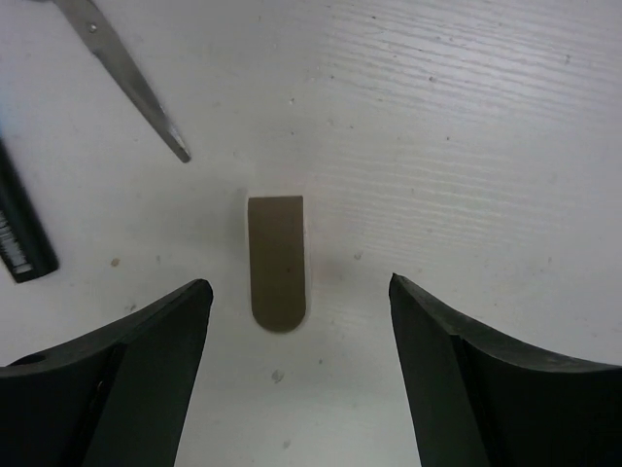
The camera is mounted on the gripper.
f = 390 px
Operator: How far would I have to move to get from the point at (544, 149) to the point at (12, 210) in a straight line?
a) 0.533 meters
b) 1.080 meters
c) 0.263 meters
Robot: c
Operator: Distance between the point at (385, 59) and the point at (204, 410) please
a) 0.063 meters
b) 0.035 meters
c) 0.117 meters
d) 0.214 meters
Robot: d
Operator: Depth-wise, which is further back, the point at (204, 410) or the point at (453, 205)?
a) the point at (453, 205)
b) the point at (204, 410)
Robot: b
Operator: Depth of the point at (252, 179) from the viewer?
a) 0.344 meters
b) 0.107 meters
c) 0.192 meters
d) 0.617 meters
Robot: c
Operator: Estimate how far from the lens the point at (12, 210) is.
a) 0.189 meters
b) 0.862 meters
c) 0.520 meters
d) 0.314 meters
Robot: a
